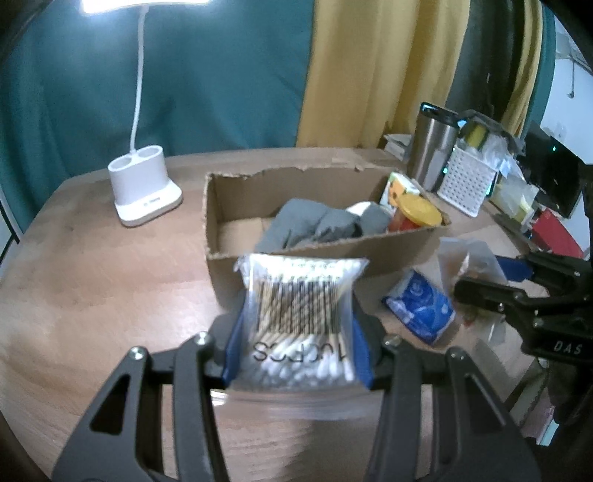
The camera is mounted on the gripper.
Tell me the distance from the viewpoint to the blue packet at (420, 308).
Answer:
19.0 cm
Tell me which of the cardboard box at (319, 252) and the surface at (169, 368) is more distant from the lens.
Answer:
the cardboard box at (319, 252)
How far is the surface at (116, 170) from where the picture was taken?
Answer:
22.9 cm
